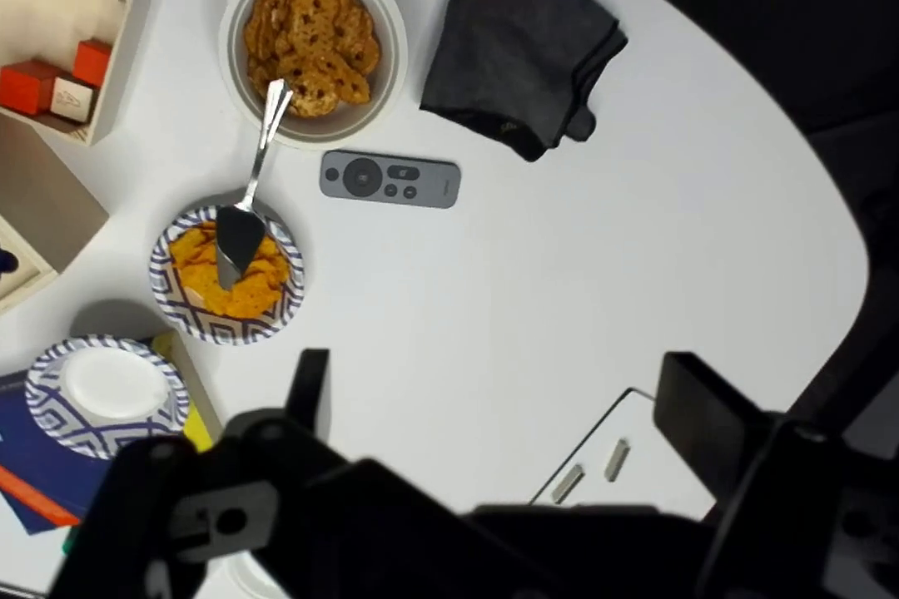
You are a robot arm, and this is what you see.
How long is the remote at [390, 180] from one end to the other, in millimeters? 140 mm
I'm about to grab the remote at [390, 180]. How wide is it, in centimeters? 4.6 cm
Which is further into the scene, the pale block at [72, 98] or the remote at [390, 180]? the remote
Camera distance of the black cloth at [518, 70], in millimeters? 555 mm
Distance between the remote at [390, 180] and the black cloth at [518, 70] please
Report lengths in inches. 6.0 in
